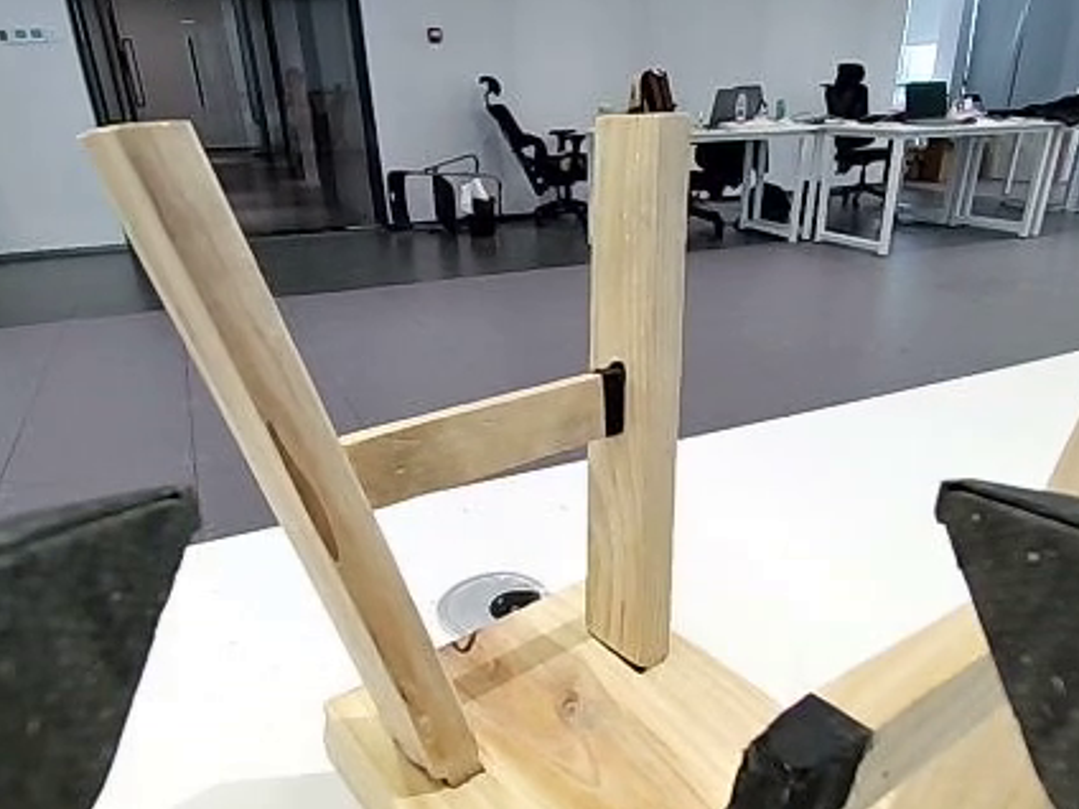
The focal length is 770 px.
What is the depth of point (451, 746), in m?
0.261
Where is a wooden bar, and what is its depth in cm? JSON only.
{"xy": [164, 192], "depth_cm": 18.1}
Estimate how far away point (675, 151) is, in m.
0.263
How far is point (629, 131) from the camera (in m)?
0.267
